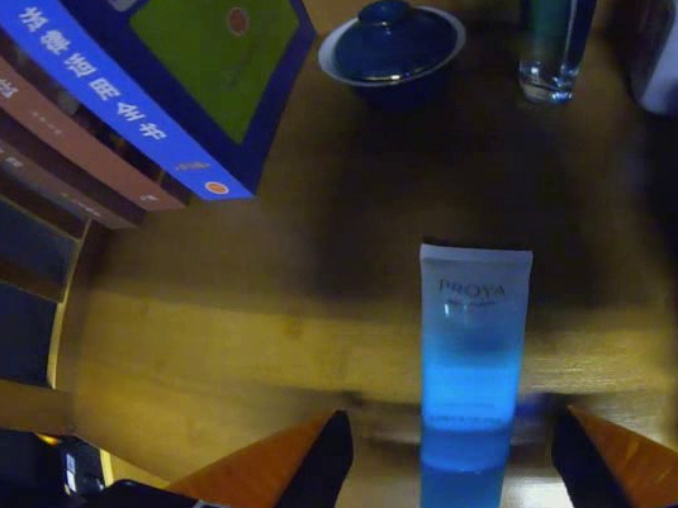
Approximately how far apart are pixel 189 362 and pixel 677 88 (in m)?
0.306

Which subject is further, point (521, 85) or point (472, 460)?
point (521, 85)

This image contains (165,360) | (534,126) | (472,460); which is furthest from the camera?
(165,360)

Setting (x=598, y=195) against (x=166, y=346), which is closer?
(x=598, y=195)

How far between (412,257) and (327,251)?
1.67 inches

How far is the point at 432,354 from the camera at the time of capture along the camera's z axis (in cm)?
15.3

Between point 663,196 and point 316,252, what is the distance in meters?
0.177

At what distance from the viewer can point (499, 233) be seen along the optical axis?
0.177 meters

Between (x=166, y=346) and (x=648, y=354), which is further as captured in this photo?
(x=166, y=346)

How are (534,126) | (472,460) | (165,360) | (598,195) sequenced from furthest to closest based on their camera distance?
(165,360) → (534,126) → (598,195) → (472,460)

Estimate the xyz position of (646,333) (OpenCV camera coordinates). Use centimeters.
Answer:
(12.9, 4.0, 13.8)

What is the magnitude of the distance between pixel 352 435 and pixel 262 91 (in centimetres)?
21.5

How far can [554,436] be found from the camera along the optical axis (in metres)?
0.137

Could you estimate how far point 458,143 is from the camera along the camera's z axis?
0.661ft

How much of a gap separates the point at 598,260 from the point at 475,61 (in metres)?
0.158

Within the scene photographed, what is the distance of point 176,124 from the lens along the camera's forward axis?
0.552 feet

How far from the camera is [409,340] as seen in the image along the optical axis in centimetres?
17.5

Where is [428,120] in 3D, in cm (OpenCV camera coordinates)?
(4.6, -8.4, 21.3)

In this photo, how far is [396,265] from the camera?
189 millimetres

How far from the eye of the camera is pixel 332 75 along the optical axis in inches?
7.44

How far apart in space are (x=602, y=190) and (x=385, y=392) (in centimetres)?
14.9

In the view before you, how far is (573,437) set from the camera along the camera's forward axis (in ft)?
0.364

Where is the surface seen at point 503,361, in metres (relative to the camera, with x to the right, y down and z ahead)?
(0.060, 0.047, 0.143)
